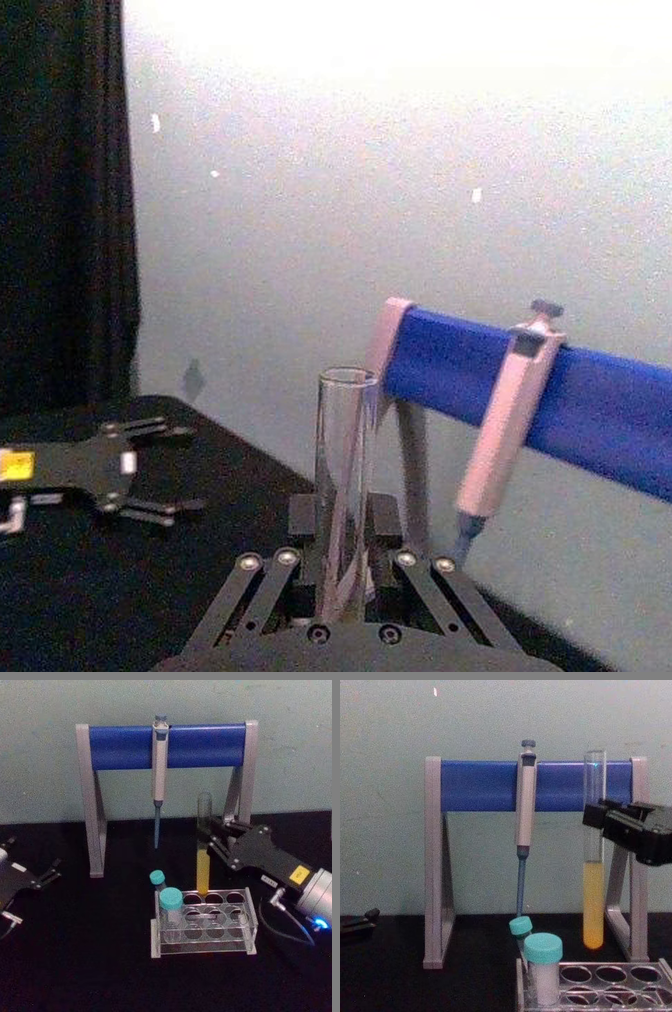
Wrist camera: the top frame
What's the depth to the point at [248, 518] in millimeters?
I'd estimate 602 mm.

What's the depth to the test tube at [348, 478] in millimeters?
I'd estimate 141 mm.

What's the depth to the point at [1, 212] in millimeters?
I'd estimate 864 mm.

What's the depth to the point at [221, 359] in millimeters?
I'd estimate 831 mm.

